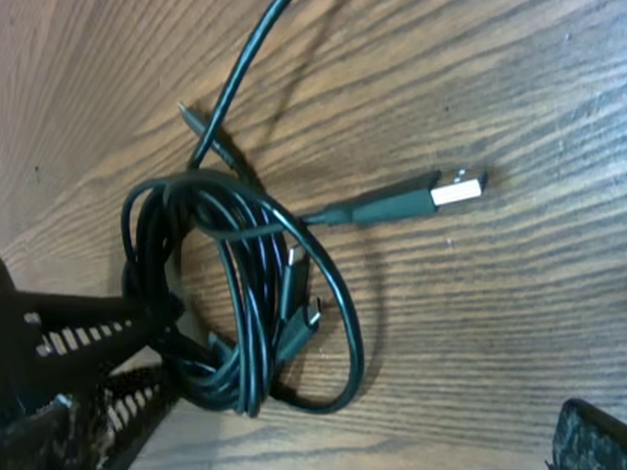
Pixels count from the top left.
Q: Which is nearer to us in this shot, the point at <571, 432> or the point at <56, 207>?
a. the point at <571, 432> b. the point at <56, 207>
A: a
Q: What's the camera's distance to the point at <133, 216>?
a. 272.1 cm b. 62.0 cm c. 129.9 cm d. 29.6 cm
A: d
Q: Between the point at <410, 315> and the point at <234, 458>, what's closest to the camera?
a. the point at <234, 458> b. the point at <410, 315>
A: b
